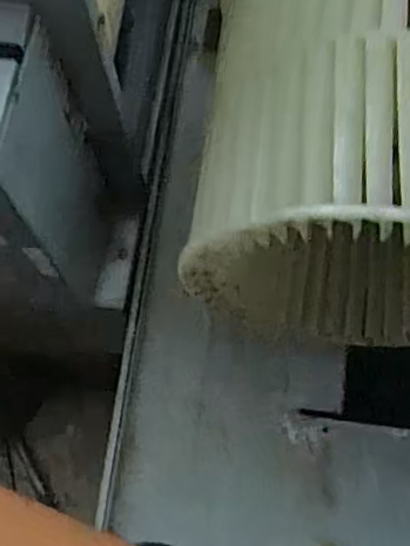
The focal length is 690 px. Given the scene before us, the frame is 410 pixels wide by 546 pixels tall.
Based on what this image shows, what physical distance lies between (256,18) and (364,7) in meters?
0.069

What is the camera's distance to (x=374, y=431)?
540 mm

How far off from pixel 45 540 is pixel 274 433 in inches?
10.17

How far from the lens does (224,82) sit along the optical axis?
0.391m

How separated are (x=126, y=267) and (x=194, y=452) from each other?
0.178 meters

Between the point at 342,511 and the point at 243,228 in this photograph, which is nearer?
the point at 243,228

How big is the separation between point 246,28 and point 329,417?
302 millimetres

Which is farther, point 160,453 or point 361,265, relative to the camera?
point 160,453

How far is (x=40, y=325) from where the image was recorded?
758mm

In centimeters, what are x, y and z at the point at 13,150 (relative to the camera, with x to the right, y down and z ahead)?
(-10.6, -6.8, 38.3)

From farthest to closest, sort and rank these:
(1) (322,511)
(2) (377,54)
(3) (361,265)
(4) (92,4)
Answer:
(1) (322,511), (3) (361,265), (4) (92,4), (2) (377,54)

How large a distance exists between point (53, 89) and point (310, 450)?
32.3 centimetres

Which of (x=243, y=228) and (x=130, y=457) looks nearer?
(x=243, y=228)

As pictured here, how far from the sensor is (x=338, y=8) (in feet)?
1.179

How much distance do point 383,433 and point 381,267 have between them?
15.2 cm

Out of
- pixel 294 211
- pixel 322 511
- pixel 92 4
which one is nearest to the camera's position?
pixel 294 211

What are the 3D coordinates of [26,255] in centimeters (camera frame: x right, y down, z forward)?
(-12.4, -1.2, 48.2)

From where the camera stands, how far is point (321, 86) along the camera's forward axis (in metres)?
0.354

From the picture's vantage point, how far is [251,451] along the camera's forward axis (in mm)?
536

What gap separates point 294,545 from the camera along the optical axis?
511mm

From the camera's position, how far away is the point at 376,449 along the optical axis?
0.535 m

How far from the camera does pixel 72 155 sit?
487 millimetres

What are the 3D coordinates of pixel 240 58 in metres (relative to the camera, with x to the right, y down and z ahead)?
(0.020, -0.124, 0.395)
